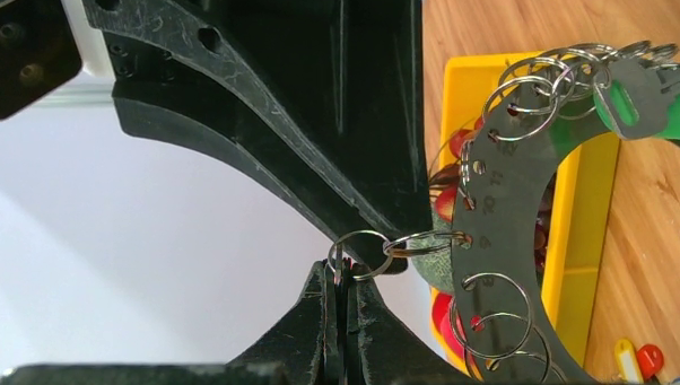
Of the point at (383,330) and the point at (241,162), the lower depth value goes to the point at (383,330).
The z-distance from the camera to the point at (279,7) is 15.2cm.
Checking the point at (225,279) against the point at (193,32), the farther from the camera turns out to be the point at (225,279).
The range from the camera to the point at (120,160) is 89.3cm.
